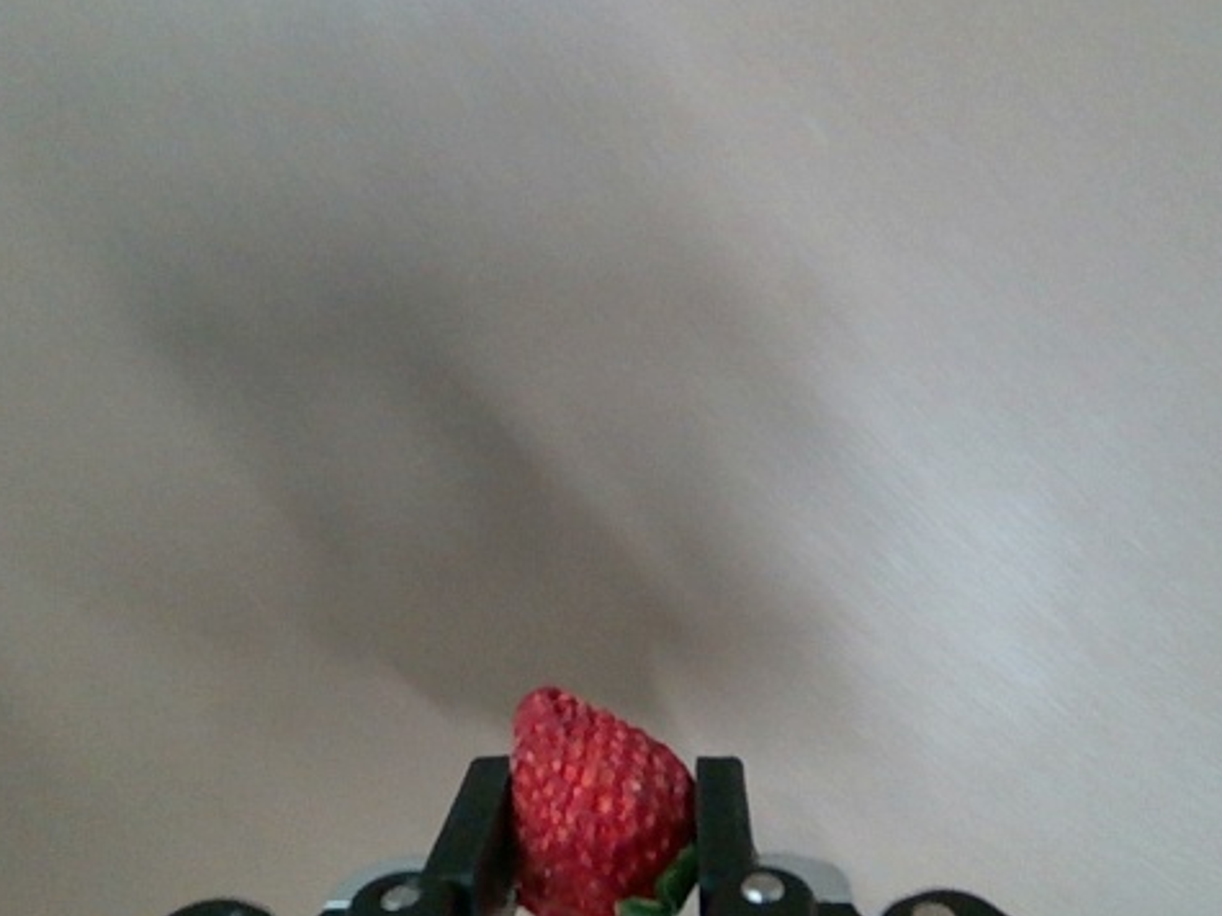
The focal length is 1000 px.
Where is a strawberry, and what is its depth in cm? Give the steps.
Pixel: (600, 793)
Edges: (515, 820), (693, 820)
Span in pixels = 693 - 515 = 178 px
Physical span ≈ 2.5 cm
Depth = focal length * physical span / span in pixels = 1000 * 2.5 / 178 = 14.0 cm
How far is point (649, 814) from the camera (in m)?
0.138
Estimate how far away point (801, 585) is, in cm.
18.2
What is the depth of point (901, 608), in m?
0.182
